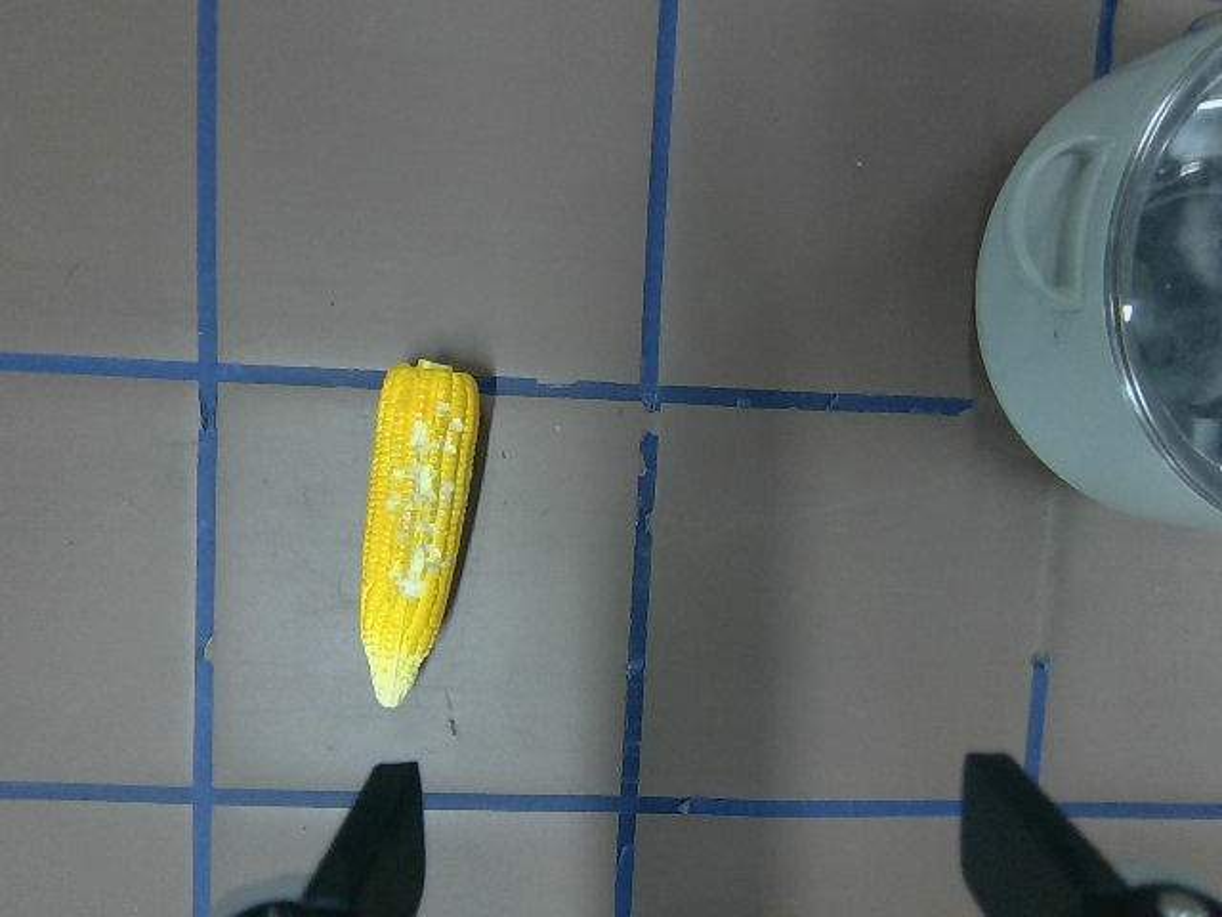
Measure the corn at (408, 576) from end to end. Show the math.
Actual size ≈ 18.3 cm
Endpoints: (394, 705), (433, 363)
Size in the image = √((433 − 394)² + (705 − 363)²) = 344 px
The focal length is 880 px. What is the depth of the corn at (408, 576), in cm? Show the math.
Depth = focal length × actual size ÷ size in the image = 880 × 18.3 ÷ 344 = 46.8 cm
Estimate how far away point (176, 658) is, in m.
0.489
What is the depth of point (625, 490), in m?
0.495
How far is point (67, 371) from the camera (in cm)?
47.0
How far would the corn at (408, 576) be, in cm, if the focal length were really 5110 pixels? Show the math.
Depth = focal length × actual size ÷ size in the image = 5110 × 18.3 ÷ 344 = 271.8 cm
